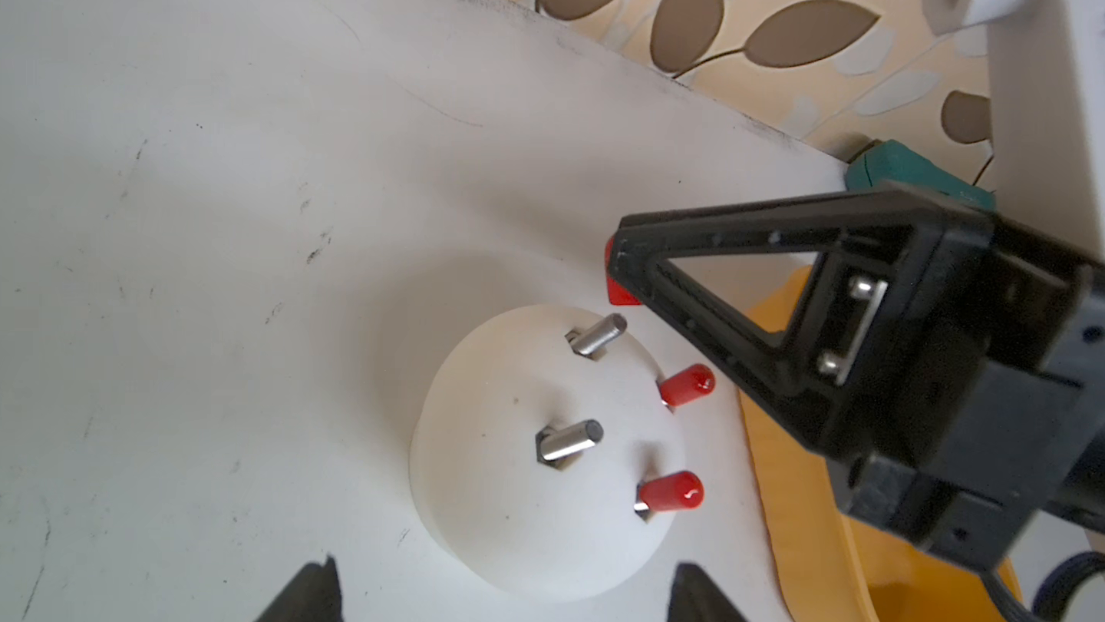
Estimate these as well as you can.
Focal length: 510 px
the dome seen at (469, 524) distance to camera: 18.4 cm
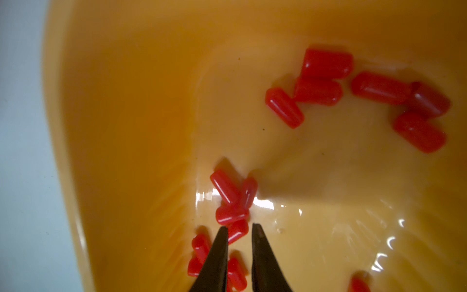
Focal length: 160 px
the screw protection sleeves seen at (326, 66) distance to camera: 8.1 cm
